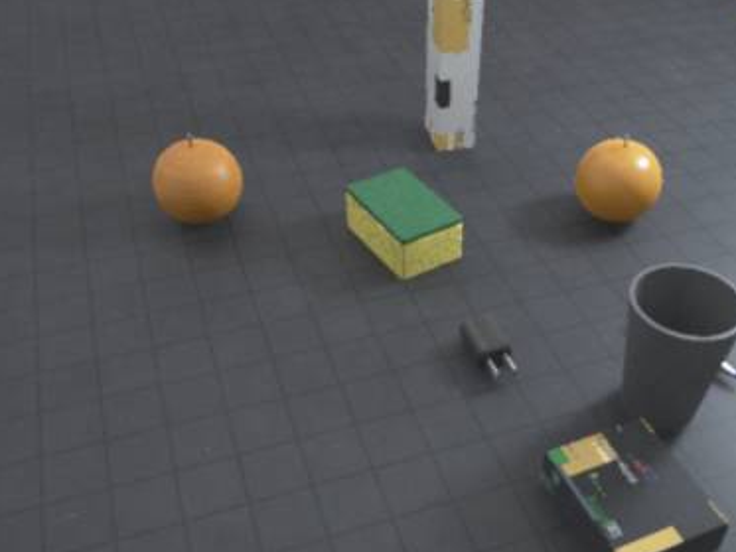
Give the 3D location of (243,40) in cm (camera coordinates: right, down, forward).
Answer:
(-14.2, -27.1, 99.2)

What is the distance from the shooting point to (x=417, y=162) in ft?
2.566

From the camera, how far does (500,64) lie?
939 mm

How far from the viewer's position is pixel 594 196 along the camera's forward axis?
0.674m

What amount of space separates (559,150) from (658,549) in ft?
1.478

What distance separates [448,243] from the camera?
2.139ft

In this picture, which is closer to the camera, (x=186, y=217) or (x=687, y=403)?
(x=687, y=403)

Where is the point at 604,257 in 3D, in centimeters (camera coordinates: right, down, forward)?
(19.1, -1.5, 66.7)

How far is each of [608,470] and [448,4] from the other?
1.374 ft

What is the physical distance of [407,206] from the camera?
2.158ft

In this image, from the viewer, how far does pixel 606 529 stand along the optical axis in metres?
0.442

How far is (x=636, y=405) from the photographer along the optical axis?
52.5 centimetres

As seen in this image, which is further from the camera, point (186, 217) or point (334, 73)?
point (334, 73)

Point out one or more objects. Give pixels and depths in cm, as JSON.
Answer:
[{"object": "box", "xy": [454, 36], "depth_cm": 72.7}, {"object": "sponge", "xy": [403, 221], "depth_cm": 64.2}, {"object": "charger", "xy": [486, 344], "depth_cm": 56.3}, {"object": "cup", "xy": [673, 359], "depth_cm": 47.8}]

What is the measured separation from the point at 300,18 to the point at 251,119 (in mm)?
248

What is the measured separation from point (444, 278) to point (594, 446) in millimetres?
206

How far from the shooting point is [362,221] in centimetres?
67.6
